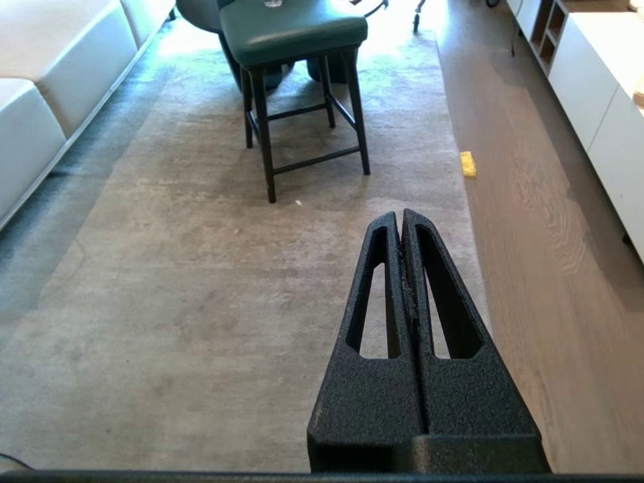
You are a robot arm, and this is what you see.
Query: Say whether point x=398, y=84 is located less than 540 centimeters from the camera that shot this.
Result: yes
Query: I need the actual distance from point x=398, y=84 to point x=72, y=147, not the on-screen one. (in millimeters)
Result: about 1531 millimeters
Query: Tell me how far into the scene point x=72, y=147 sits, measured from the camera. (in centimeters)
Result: about 199.3 centimeters
